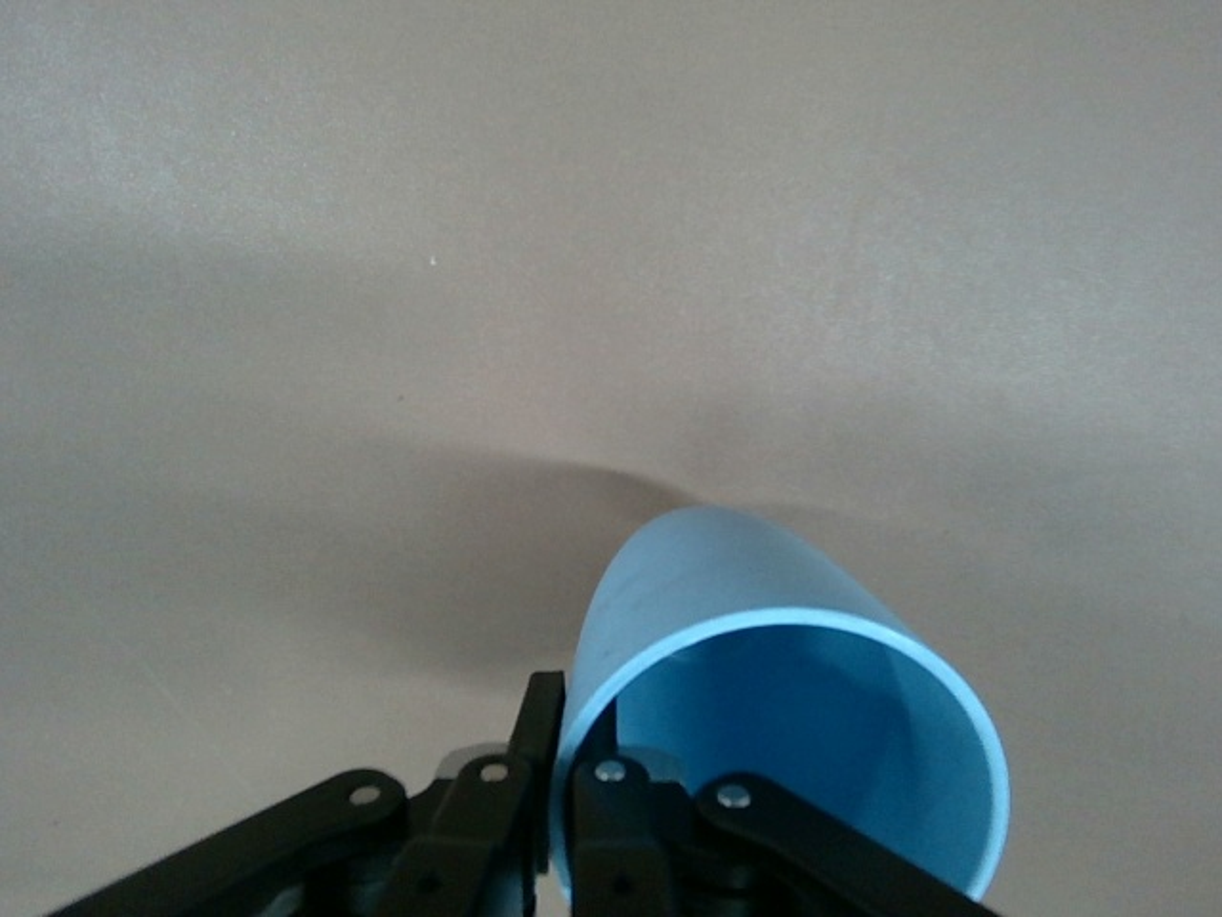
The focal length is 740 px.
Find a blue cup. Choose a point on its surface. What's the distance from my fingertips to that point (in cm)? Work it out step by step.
Where the fingertips would meet: pixel (570, 746), depth ≈ 16.4 cm
Blue cup: pixel (739, 654), depth ≈ 22.7 cm
Ahead = object depth - fingertip depth = 22.7 - 16.4 = 6.3 cm
Right of the fingertips ≈ 4.8 cm
Down from the fingertips ≈ -0.5 cm
Straight-line distance = √(ahead² + right² + down²) = √(6.3² + 4.8² + (-0.5)²) = 7.9 cm
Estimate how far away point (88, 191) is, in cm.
20.8
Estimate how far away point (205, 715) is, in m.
0.24
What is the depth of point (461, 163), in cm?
21.1
